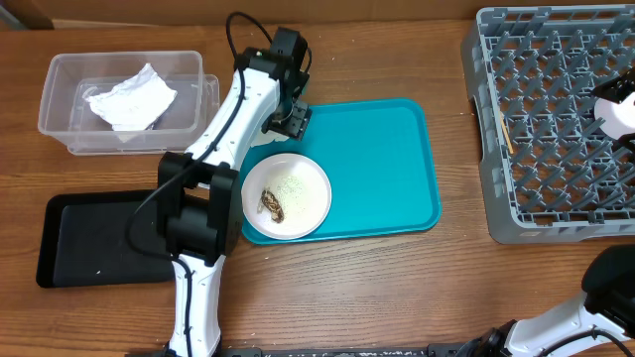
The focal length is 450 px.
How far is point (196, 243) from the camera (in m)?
0.556
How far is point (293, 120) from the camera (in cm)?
82.7
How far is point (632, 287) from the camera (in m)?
0.451
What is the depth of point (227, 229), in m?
0.535
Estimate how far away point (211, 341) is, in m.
0.673
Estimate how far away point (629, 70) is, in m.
0.619
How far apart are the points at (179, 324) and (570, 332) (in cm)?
51.4
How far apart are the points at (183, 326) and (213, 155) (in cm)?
26.5
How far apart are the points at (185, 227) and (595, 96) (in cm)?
60.0
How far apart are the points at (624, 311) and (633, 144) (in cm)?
31.4
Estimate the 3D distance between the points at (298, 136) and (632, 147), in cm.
53.5
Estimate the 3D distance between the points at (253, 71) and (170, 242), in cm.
25.7
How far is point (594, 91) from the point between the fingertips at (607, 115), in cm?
5.5
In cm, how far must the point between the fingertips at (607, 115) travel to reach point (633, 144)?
5.6
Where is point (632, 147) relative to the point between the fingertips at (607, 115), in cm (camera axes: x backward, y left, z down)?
1.5, -2.8, 5.0
